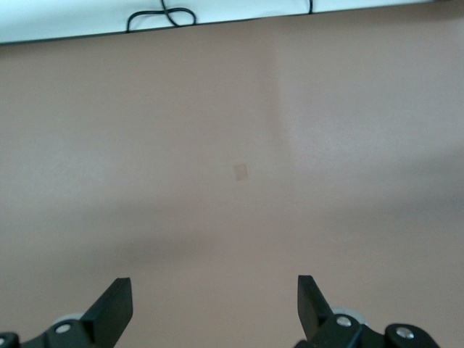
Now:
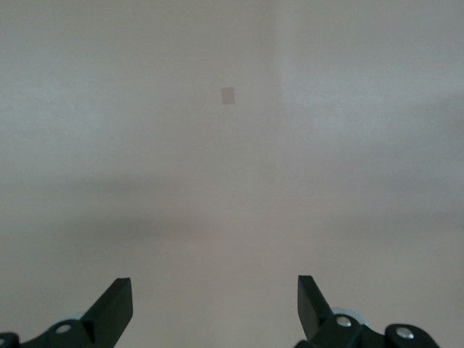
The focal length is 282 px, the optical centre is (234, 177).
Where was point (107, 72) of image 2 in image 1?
[122, 164]
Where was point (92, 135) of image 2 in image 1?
[112, 226]
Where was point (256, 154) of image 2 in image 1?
[276, 224]
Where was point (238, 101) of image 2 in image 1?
[252, 176]
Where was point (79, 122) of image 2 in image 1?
[98, 215]
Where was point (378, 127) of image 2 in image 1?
[394, 183]
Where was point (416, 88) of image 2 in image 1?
[425, 139]
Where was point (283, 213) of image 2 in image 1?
hidden
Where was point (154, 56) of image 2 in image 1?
[166, 144]
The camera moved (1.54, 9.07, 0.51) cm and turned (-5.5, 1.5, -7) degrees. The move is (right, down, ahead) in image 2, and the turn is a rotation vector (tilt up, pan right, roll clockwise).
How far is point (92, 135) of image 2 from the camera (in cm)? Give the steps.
Same point in image 1: (112, 226)
Lens distortion: small
Without the rotation = (112, 226) rotated by (5.5, -1.5, 7) degrees = (101, 183)
Parallax in y = 183 − 135 = 48 px
Pixels from centre = 183 − 177 = 6 px
Depth = (focal length × move down − pixels from centre × move ahead) / parallax = (282 × 9.07 − 6 × 0.51) / 48 = (2557.74 − 3.06) / 48 = 2554.68 / 48 = 53.2 cm
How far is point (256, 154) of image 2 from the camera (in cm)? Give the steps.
Same point in image 1: (276, 224)
Lens distortion: small
Without the rotation = (276, 224) rotated by (5.5, -1.5, 7) degrees = (264, 201)
Parallax in y = 201 − 154 = 47 px
Pixels from centre = 201 − 177 = 24 px
Depth = (focal length × move down − pixels from centre × move ahead) / parallax = (282 × 9.07 − 24 × 0.51) / 47 = (2557.74 − 12.24) / 47 = 2545.5 / 47 = 54.2 cm
